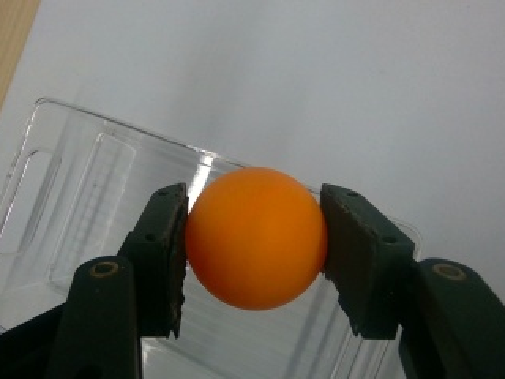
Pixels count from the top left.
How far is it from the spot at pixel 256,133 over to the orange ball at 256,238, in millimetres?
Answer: My estimate is 211 mm.
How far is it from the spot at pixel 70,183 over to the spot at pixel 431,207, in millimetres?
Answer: My estimate is 299 mm.
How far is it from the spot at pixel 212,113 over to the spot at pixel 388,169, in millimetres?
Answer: My estimate is 144 mm.
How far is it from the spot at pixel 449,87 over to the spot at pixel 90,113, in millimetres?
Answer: My estimate is 289 mm.
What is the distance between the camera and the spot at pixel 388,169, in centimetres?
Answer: The spot at pixel 388,169 sits about 26 cm away.
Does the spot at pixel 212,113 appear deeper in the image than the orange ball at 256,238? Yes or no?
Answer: Yes.
